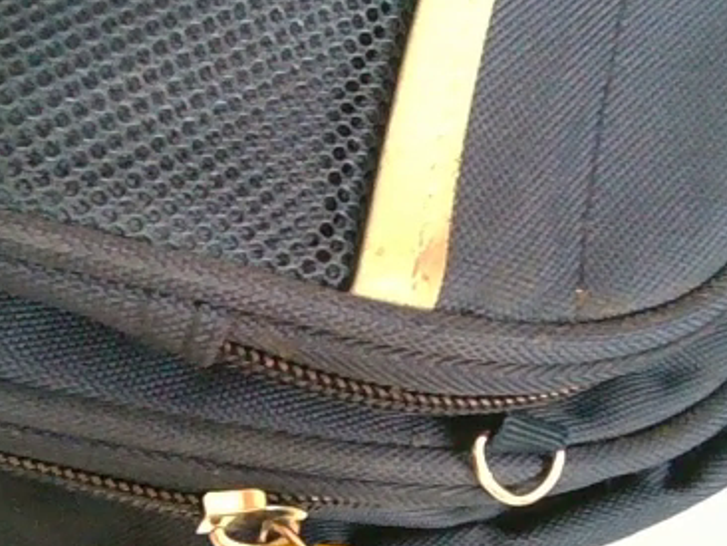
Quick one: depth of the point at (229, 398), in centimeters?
~10.9 centimeters
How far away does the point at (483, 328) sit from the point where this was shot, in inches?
~4.0 inches
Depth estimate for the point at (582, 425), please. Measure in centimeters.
~12.5 centimeters
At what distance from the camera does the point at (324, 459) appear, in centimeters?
~11.5 centimeters
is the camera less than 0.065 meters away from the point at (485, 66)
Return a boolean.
False
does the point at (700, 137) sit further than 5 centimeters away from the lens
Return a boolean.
True
